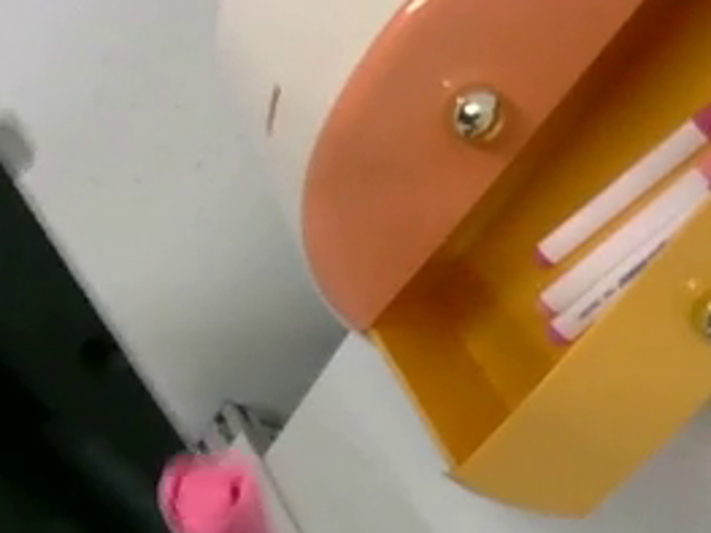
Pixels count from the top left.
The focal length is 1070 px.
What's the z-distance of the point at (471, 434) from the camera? 44 cm
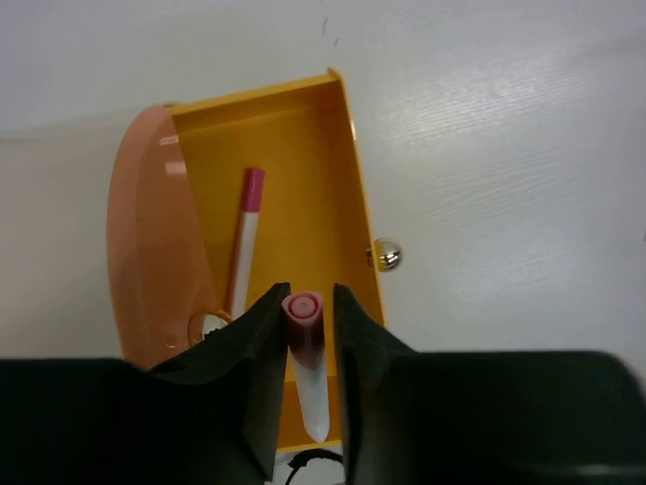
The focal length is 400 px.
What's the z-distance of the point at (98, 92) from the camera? 36 cm
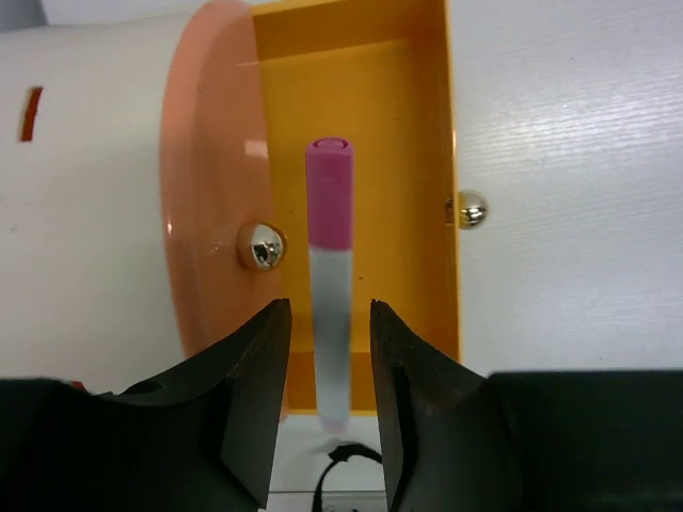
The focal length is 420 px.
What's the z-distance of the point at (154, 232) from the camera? 14 cm
